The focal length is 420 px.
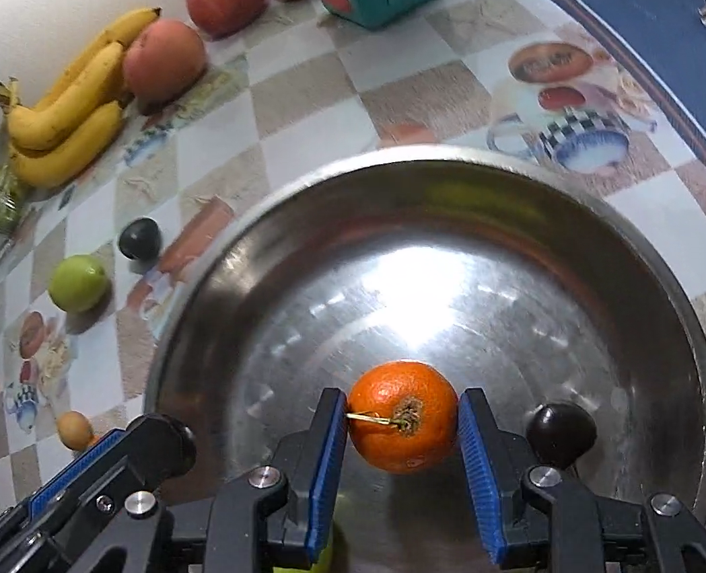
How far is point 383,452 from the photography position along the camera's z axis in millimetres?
119

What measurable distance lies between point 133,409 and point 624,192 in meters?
0.295

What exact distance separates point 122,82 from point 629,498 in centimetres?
46.8

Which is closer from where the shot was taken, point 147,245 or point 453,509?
point 453,509

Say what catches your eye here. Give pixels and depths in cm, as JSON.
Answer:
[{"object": "dark plum", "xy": [560, 430], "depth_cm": 12.5}, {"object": "orange", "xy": [404, 417], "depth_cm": 11.8}]

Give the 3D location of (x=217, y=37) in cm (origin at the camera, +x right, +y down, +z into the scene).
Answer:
(-13.7, -23.7, 32.9)

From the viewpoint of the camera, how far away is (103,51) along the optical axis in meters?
0.279

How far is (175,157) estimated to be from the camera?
0.275m

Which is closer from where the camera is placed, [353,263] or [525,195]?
[525,195]

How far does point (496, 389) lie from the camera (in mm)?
157

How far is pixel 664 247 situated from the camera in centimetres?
14.8

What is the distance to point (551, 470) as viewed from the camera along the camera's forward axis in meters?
0.075

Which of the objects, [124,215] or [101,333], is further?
[124,215]

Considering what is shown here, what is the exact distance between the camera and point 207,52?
0.323 m

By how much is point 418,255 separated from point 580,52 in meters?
0.169

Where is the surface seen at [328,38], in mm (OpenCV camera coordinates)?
(-23, -184, 268)

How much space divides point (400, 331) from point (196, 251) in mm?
135

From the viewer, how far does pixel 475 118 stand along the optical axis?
20.1cm
